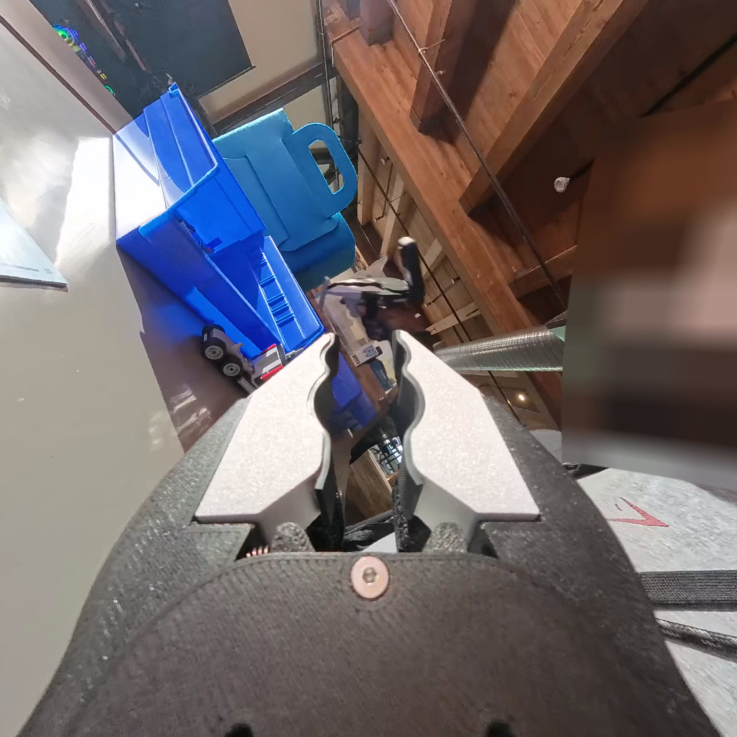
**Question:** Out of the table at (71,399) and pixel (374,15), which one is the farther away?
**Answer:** pixel (374,15)

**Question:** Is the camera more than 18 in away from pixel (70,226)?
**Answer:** no

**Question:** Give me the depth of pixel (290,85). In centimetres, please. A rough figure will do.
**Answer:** 434 cm

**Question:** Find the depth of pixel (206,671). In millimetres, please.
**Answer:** 41 mm

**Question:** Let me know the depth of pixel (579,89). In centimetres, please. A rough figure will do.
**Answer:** 230 cm

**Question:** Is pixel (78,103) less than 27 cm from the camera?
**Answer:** no

